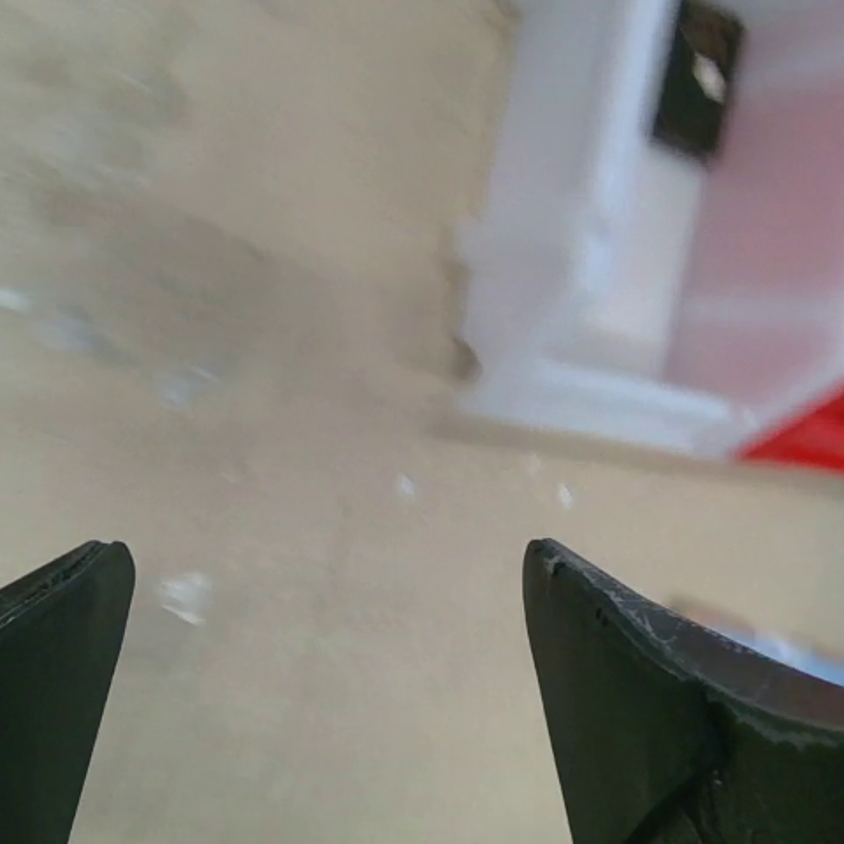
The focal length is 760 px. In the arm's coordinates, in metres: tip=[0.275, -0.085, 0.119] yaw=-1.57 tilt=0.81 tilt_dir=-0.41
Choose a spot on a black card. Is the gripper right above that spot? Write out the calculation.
Black card: pixel (705, 71)
Spot straight below the gripper: (211, 474)
Gap right in the image ≈ 0.189 m
Gap up in the image ≈ 0.147 m
Image right, in the arm's axes = (cos(yaw), sin(yaw)) = (cos(-1.57), sin(-1.57)) = (0.001, -1.000)
Image up, in the arm's axes = (-sin(yaw), cos(yaw)) = (1.000, 0.001)
Move = gap right × image right + gap up × image up = 0.189 × (0.001, -1.000) + 0.147 × (1.000, 0.001) = (0.147, -0.189) m
Goal = tip + move = (0.275, -0.085) + (0.147, -0.189) = (0.422, -0.274) m
Length of the move = √(0.147² + (-0.189)²) = 0.239 m
Lined up (within 0.02 m)? 0.239 ≥ 0.02, so no
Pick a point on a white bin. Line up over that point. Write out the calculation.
White bin: pixel (679, 282)
Spot straight below the gripper: (211, 474)
Gap right in the image ≈ 0.191 m
Gap up in the image ≈ 0.068 m
Image right, in the arm's axes = (cos(yaw), sin(yaw)) = (cos(-1.57), sin(-1.57)) = (0.001, -1.000)
Image up, in the arm's axes = (-sin(yaw), cos(yaw)) = (1.000, 0.001)
Move = gap right × image right + gap up × image up = 0.191 × (0.001, -1.000) + 0.068 × (1.000, 0.001) = (0.068, -0.191) m
Goal = tip + move = (0.275, -0.085) + (0.068, -0.191) = (0.343, -0.276) m
Length of the move = √(0.068² + (-0.191)²) = 0.203 m
Lined up before the move (within 0.02 m)? 0.203 ≥ 0.02, so no
